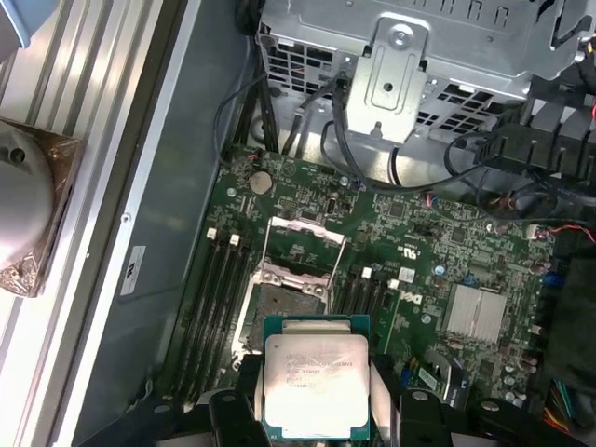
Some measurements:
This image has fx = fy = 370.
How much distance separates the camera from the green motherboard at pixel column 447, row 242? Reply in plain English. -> From the viewpoint of this photo, the green motherboard at pixel column 447, row 242 is 32.6 centimetres away.
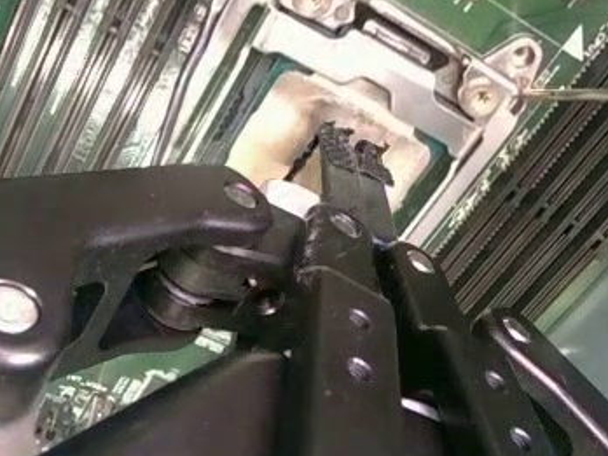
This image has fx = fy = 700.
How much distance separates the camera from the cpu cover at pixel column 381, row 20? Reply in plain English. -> From the viewpoint of this photo, the cpu cover at pixel column 381, row 20 is 15.5 centimetres away.
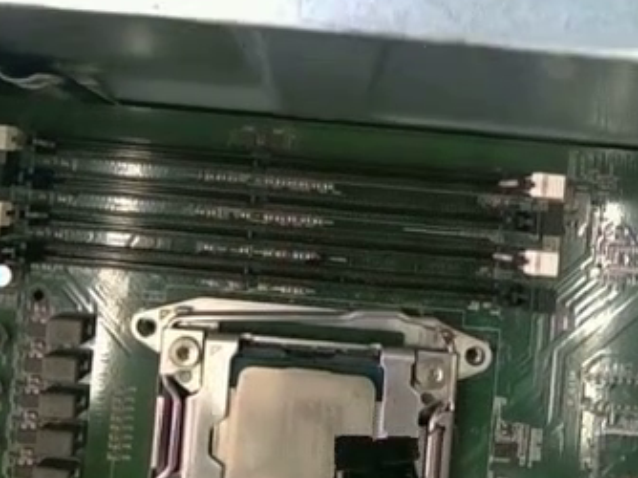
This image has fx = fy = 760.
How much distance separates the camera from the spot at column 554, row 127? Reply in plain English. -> From the viewpoint of this photo, the spot at column 554, row 127 is 19.3 centimetres away.
